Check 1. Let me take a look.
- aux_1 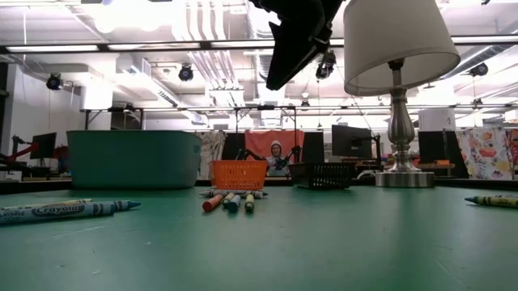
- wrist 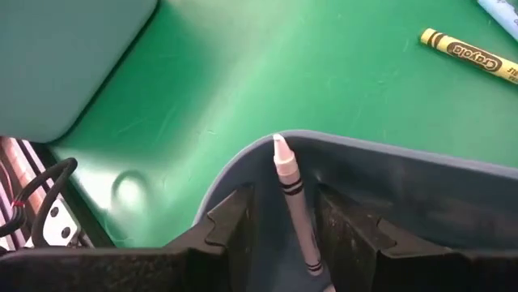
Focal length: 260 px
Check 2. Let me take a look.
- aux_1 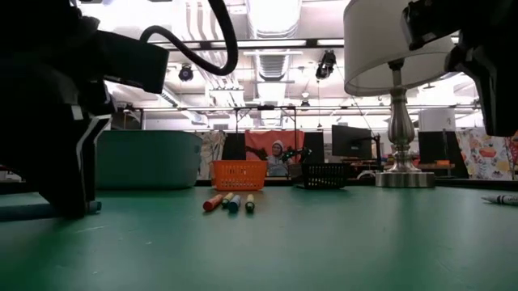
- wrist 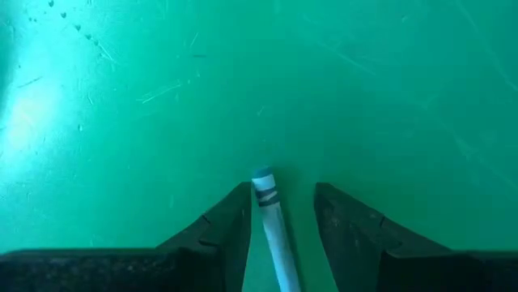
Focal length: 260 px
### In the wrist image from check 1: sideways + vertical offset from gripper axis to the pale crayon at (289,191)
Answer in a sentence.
I'd say 0.1 cm to the right and 0.5 cm up.

